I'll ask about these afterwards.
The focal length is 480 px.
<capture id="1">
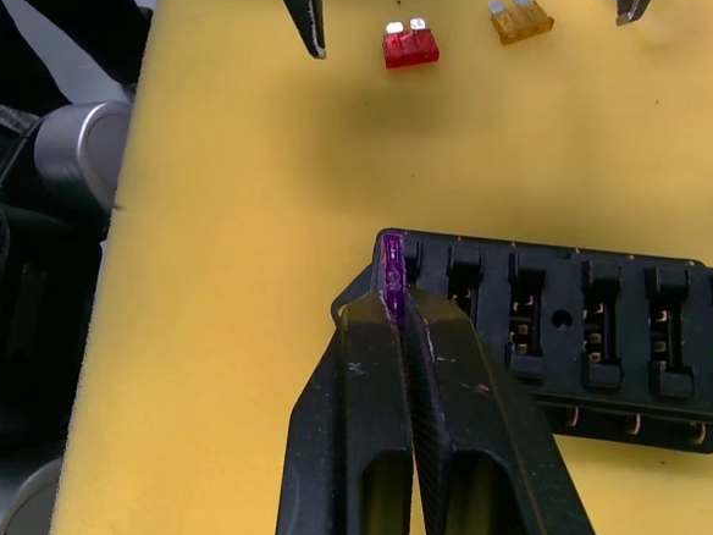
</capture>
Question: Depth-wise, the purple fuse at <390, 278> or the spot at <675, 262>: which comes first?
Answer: The purple fuse at <390, 278>.

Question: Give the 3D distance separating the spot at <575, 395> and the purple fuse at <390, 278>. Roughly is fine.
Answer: 2 in.

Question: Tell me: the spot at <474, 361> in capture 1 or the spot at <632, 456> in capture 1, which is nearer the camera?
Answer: The spot at <474, 361> in capture 1.

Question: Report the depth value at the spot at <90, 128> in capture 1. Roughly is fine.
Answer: 12 in.

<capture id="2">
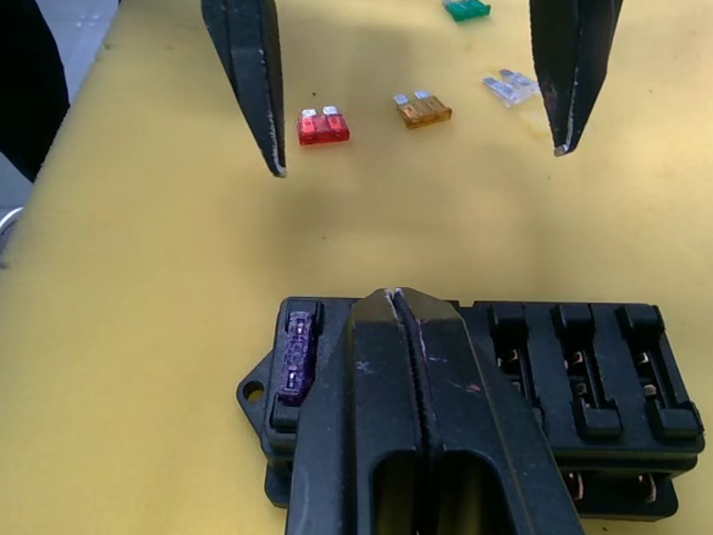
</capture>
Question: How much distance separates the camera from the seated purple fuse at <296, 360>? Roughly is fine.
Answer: 4 in.

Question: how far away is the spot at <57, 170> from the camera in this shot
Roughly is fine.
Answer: 6 in.

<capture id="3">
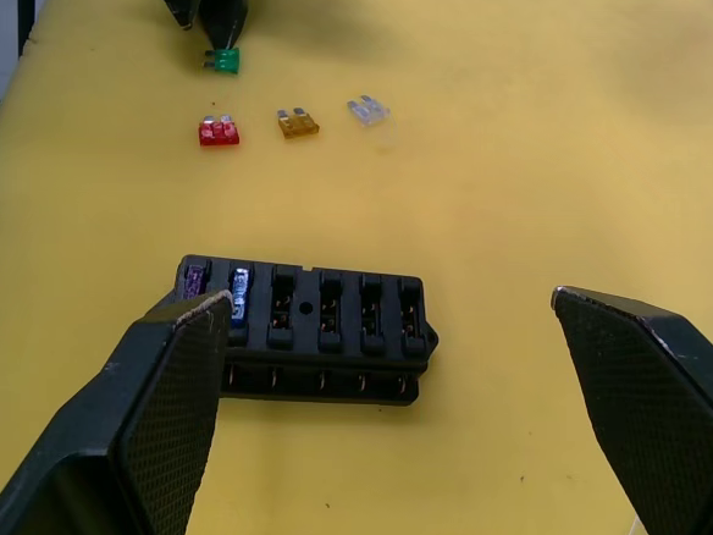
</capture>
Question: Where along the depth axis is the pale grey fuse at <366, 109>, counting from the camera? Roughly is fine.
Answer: 10 in.

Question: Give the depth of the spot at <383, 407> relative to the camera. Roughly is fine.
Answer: 7 in.

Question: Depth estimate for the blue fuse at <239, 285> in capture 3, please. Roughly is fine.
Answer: 7 in.

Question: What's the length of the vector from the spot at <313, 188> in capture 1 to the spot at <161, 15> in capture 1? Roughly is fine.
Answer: 4 in.

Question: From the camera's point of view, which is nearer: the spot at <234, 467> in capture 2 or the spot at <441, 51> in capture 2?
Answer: The spot at <234, 467> in capture 2.

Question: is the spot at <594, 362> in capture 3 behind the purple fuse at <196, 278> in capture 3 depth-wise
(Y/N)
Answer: N.

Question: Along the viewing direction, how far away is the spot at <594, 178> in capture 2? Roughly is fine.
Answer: 7 in.

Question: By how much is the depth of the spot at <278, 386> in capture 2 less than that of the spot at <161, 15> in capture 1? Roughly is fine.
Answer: 3 in.

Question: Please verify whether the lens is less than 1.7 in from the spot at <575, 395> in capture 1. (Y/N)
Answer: N.

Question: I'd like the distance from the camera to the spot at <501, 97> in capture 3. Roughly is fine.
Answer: 11 in.

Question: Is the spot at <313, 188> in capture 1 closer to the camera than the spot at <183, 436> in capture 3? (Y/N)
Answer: N.

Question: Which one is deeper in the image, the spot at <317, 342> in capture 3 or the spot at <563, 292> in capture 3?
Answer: The spot at <317, 342> in capture 3.

